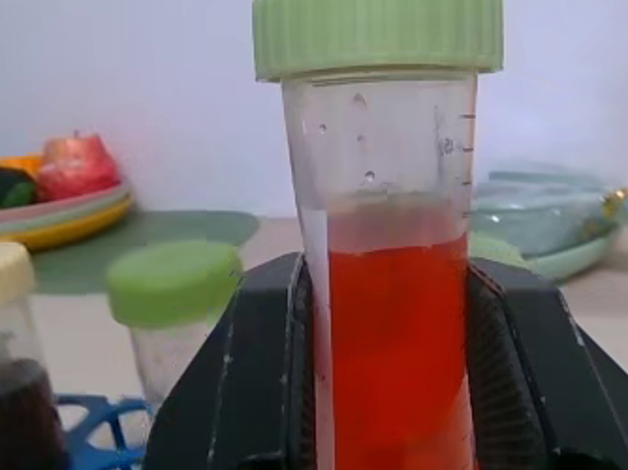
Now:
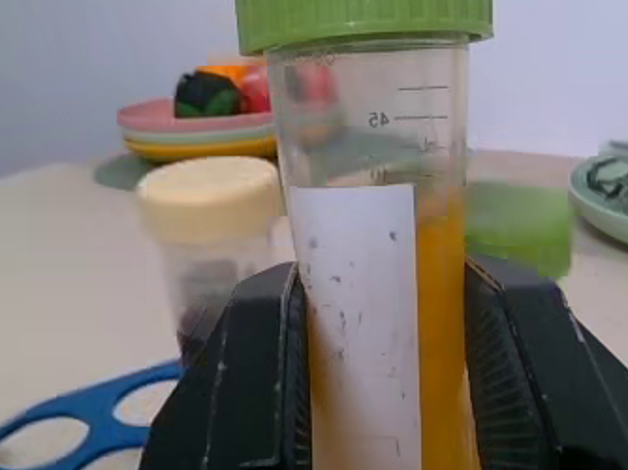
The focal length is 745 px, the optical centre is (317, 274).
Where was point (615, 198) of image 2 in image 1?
hidden
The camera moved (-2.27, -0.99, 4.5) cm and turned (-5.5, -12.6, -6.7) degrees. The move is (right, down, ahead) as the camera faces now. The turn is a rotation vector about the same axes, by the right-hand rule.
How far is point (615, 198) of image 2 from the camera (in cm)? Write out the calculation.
Same point in image 1: hidden, so can't triangulate
Depth by eye ≈ 43.0 cm
